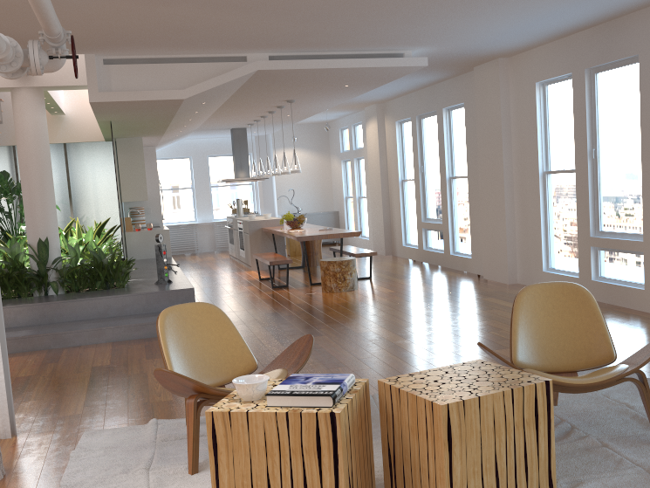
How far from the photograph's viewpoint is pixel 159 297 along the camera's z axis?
8112mm

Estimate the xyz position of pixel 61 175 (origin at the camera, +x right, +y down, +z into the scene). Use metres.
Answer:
(-4.20, -1.10, 12.55)

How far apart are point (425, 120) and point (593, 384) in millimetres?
8888

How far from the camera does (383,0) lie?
19.2ft

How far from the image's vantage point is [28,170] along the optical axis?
27.4 feet

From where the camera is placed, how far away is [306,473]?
116 inches

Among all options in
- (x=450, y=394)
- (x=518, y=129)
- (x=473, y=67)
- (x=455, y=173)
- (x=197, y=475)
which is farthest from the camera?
(x=455, y=173)

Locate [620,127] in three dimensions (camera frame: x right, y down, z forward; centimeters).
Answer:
(282, -111, 730)

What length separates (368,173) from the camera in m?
14.9

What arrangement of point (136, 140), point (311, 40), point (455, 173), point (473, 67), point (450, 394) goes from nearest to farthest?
1. point (450, 394)
2. point (311, 40)
3. point (473, 67)
4. point (455, 173)
5. point (136, 140)

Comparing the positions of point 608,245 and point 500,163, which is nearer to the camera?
point 608,245

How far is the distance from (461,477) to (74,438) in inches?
100.0

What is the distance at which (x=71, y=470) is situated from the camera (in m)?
3.96

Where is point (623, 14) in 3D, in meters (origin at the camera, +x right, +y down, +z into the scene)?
(2.69, -2.07, 6.94)

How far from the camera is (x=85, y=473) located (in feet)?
12.8

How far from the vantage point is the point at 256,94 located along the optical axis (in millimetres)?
9772

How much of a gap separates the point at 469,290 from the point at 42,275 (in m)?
4.79

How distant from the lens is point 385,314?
7.87 metres

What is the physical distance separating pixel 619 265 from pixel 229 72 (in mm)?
4268

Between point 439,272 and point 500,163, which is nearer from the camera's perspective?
point 500,163

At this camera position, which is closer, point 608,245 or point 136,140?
point 608,245

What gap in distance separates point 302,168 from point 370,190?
3.34m

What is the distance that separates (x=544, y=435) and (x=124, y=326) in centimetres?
519
